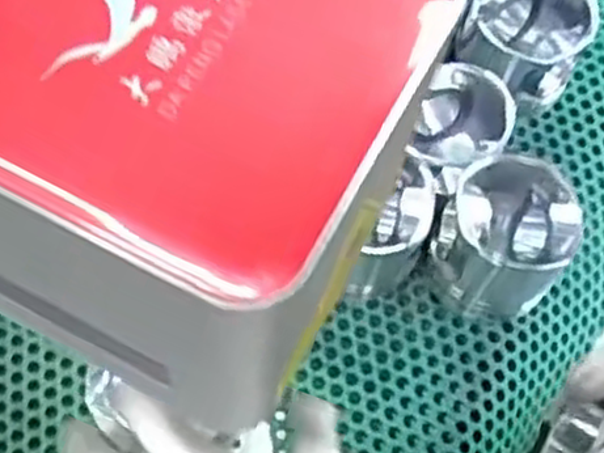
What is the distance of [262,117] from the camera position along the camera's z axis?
20.3 centimetres

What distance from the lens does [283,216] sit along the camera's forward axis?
193 millimetres

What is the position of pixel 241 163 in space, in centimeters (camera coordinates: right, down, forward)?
(-1.3, -1.3, 19.7)

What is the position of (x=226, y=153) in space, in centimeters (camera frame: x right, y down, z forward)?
(-1.6, -1.5, 19.7)

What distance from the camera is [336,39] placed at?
0.711 feet

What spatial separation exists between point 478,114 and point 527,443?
0.216 metres

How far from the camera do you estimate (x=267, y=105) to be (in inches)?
8.08

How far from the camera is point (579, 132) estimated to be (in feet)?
2.261

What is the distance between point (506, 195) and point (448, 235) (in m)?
0.049

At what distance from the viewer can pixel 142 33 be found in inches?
8.11

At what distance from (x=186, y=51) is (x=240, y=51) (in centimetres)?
1.2

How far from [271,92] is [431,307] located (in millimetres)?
422

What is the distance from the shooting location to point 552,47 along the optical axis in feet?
2.092

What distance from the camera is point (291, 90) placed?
0.209 meters

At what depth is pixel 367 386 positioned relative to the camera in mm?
582

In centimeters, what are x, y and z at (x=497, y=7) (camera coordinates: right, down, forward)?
(12.9, -14.7, 66.3)
